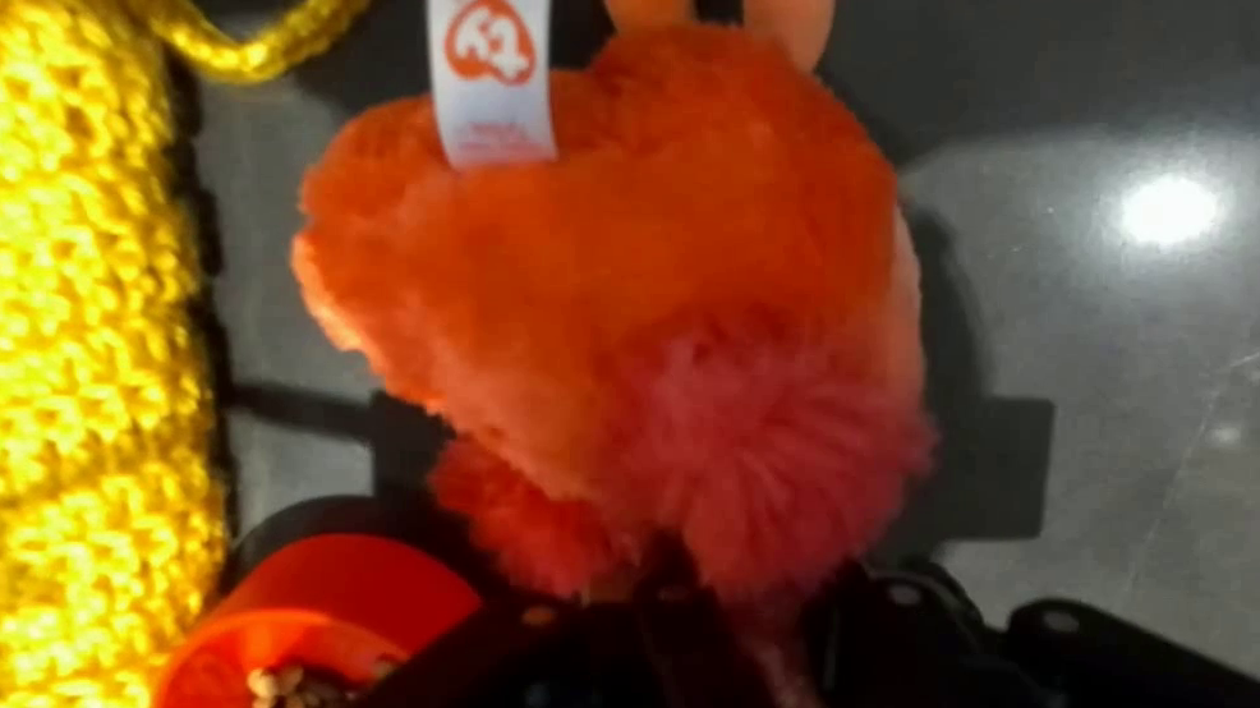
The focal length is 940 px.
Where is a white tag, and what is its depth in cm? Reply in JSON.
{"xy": [493, 110], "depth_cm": 12.3}
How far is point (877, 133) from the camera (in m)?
0.19
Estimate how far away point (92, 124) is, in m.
0.16
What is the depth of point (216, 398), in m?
0.19
